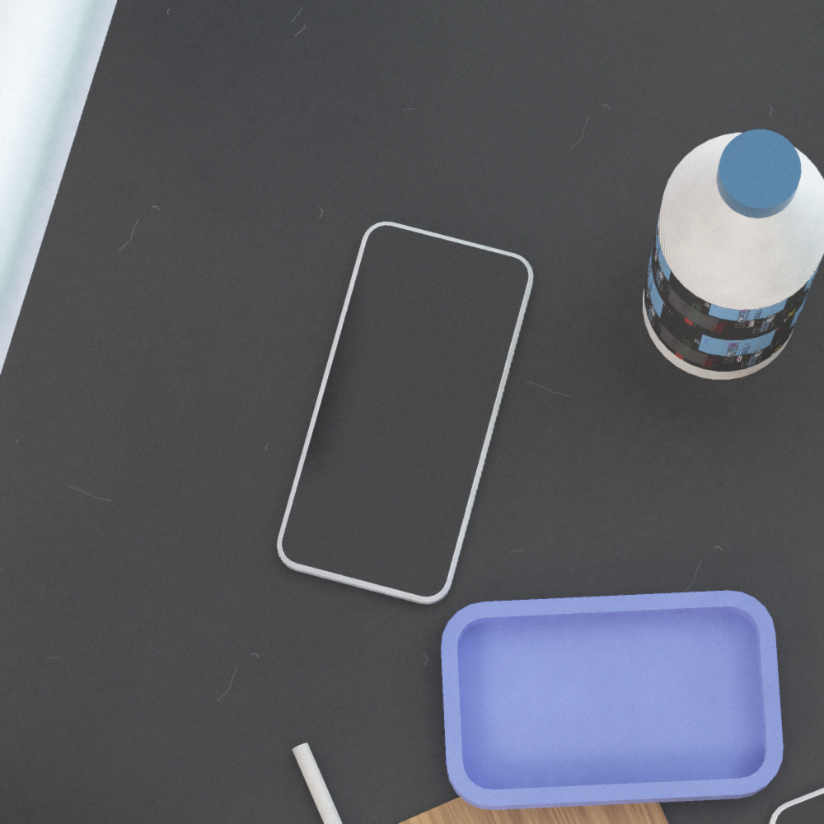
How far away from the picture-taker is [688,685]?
1386 mm

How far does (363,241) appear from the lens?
1.426 metres

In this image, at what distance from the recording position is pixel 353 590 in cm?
140.2

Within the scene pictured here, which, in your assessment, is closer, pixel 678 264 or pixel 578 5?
pixel 678 264

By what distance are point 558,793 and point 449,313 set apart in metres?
0.206

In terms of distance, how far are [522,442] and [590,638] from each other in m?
0.088

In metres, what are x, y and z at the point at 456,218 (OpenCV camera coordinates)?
(0.019, -0.082, 1.436)

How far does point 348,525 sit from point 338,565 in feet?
0.057

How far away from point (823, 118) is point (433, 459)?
0.223m

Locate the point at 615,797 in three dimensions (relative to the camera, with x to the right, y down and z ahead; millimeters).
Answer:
(82, 155, 1364)

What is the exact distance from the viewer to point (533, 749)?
1381 mm

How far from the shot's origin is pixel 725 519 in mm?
1406

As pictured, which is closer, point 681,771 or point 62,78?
point 62,78

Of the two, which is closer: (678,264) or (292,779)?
(678,264)

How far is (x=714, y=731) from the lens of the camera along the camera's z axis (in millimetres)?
1381

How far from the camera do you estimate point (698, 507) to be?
1.407m

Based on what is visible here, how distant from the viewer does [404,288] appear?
4.662ft

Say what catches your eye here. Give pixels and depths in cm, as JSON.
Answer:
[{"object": "bottle", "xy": [733, 254], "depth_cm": 126.7}, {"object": "phone", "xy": [405, 413], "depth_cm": 140.9}]
